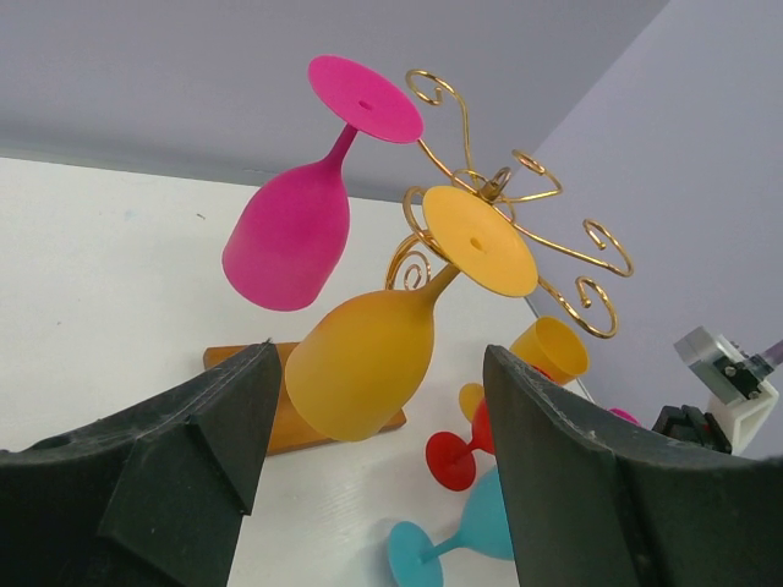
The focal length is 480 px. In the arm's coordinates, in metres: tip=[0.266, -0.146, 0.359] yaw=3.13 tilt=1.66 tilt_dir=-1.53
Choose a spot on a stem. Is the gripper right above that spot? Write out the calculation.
Stem: at (453, 543)
Spot straight below the gripper: below the image
Offset right in the image ≈ 0.242 m
Offset up in the image ≈ 0.065 m
Image right, in the arm's axes = (cos(yaw), sin(yaw)) = (cos(3.13), sin(3.13)) = (-1.000, 0.012)
Image up, in the arm's axes = (-sin(yaw), cos(yaw)) = (-0.012, -1.000)
Move = offset right · image right + offset up · image up = 0.242 · (-1.000, 0.012) + 0.065 · (-0.012, -1.000) = (-0.243, -0.062) m
New position = tip + move = (0.266, -0.146) + (-0.243, -0.062) = (0.023, -0.208) m
Length of the move = √((-0.243)² + (-0.062)²) = 0.251 m
Lined up (within 0.02 m)? 0.251 ≥ 0.02, so no
